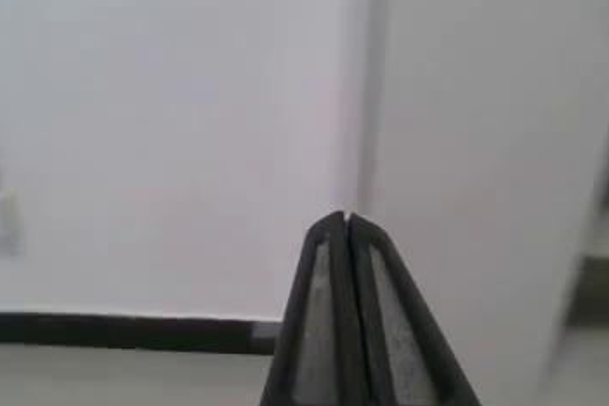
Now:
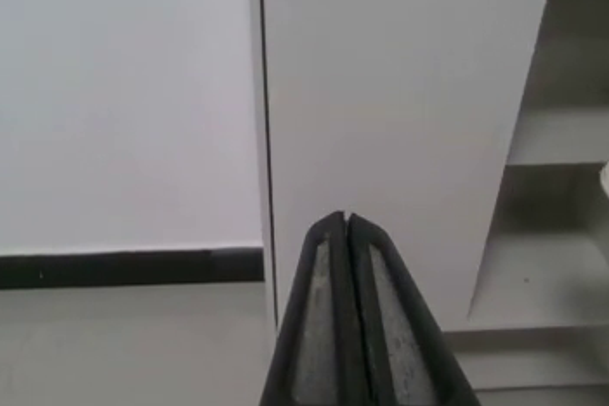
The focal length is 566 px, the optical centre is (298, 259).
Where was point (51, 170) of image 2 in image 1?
[149, 239]
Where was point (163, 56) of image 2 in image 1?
[265, 144]
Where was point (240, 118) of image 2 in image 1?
[326, 202]
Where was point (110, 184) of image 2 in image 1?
[200, 255]
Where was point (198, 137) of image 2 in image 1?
[286, 217]
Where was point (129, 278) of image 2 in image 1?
[205, 344]
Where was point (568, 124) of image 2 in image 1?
out of view
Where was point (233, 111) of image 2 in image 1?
[321, 196]
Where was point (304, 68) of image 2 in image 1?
[408, 159]
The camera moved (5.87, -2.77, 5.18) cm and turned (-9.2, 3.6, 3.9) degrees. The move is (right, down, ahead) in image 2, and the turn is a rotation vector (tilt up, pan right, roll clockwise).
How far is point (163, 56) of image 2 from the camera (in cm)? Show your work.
In image 1: (265, 144)
Lens distortion: small
Without the rotation = (265, 144) rotated by (9.2, -3.6, -3.9) degrees = (215, 48)
Parallax in x = 215 - 163 = 52 px
Pixels from centre = 215 - 298 = -83 px
Depth = (focal length * move right - pixels from centre * move ahead) / parallax = (566 * 5.87 - (-83) * 5.18) / 52 = (3322.42 - (-429.94)) / 52 = 3752.36 / 52 = 72.2 cm
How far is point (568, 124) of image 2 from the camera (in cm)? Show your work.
In image 1: out of view, so can't triangulate
Estimated depth ~ 67.3 cm
